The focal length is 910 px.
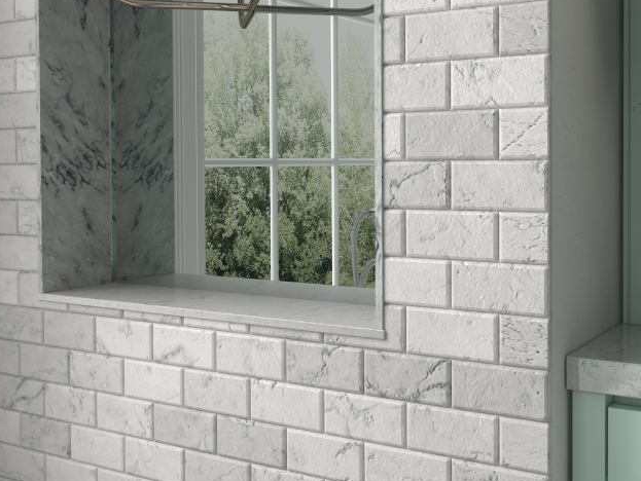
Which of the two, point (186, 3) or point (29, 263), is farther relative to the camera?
point (29, 263)

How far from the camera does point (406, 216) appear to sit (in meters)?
1.27

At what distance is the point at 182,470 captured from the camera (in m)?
1.51

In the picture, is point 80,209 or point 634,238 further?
point 80,209

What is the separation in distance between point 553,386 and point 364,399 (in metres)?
0.27

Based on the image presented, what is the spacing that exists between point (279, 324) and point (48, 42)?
702 mm

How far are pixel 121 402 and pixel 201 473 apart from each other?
0.20 meters

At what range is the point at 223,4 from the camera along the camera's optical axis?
61.7 inches

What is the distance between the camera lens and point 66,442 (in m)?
1.65

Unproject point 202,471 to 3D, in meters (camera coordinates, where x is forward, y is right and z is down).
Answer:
(1.49, -0.19, 0.37)

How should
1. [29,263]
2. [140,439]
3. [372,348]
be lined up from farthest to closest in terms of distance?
1. [29,263]
2. [140,439]
3. [372,348]

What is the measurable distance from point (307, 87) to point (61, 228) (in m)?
0.54

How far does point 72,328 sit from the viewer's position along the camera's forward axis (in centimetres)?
162

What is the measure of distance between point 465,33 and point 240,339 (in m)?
0.58

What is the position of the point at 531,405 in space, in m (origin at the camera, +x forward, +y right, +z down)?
(1.20, 0.27, 0.21)

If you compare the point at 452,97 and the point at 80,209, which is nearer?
the point at 452,97

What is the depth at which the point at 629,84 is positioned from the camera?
4.76ft

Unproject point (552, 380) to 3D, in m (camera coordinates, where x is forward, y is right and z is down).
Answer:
(1.19, 0.29, 0.18)

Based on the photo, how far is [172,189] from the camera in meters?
1.72

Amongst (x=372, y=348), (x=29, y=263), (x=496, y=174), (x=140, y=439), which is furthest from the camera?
(x=29, y=263)

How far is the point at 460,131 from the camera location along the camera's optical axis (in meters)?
1.22

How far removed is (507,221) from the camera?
1.19 m

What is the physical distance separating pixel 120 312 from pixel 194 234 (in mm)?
220
